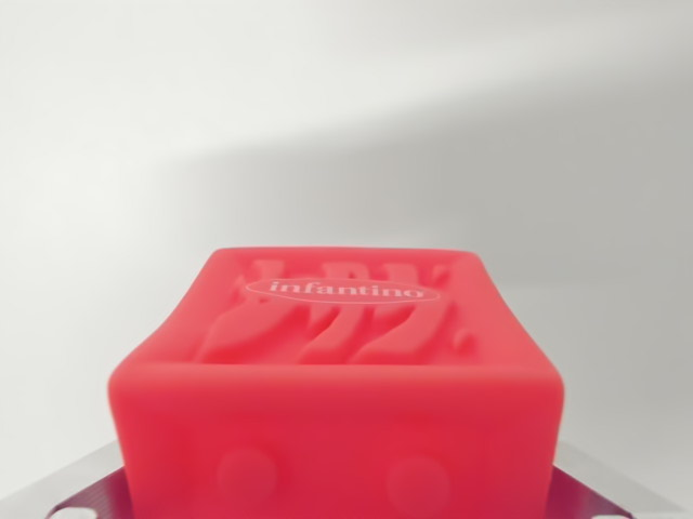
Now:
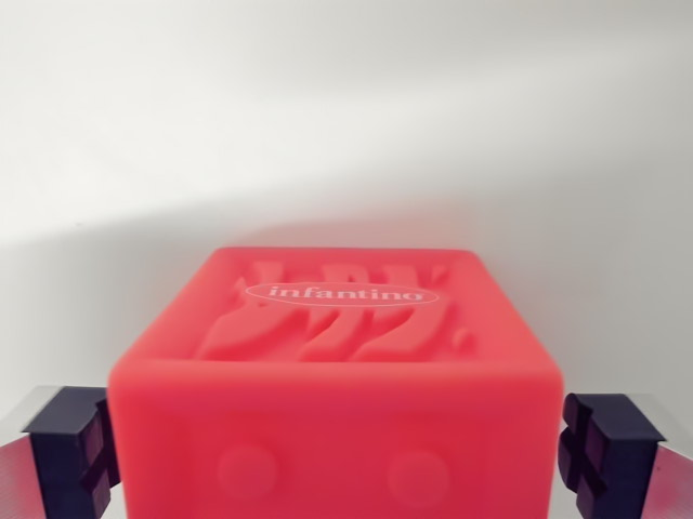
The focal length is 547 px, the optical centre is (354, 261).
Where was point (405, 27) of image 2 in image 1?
[380, 53]
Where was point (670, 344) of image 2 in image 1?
[541, 240]
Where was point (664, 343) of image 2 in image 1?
[537, 240]
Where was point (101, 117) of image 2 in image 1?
[207, 104]
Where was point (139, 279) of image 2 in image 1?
[225, 201]
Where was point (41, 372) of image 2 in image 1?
[164, 259]
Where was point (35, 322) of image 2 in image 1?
[162, 228]
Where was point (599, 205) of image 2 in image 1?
[494, 156]
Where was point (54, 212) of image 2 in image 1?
[178, 160]
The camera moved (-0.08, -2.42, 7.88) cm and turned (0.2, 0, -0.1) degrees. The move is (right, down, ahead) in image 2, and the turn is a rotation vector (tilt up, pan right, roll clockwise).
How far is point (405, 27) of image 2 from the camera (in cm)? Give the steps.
In image 1: (380, 53)
Lens distortion: small
With the camera's turn undone = (380, 53) rotated by (-0.2, 0, 0.1) degrees = (380, 55)
Shift in y = 55 - 27 = 28 px
Pixels from centre = 55 - 261 = -206 px
Depth = (focal length * move down - pixels from centre * move ahead) / shift = (547 * (-2.42) - (-206) * 7.88) / 28 = (-1323.74 - (-1623.28)) / 28 = 299.54 / 28 = 10.7 cm
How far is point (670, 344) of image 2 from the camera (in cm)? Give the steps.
In image 1: (541, 240)
Lens distortion: small
With the camera's turn undone = (541, 240) rotated by (-0.2, 0, 0.1) degrees = (541, 242)
Shift in x = 541 - 670 = -129 px
Pixels from centre = 541 - 354 = 187 px
Depth = (focal length * move right - pixels from centre * move ahead) / shift = (547 * (-0.08) - 187 * 7.88) / (-129) = (-43.76 - 1473.56) / (-129) = -1517.32 / (-129) = 11.8 cm
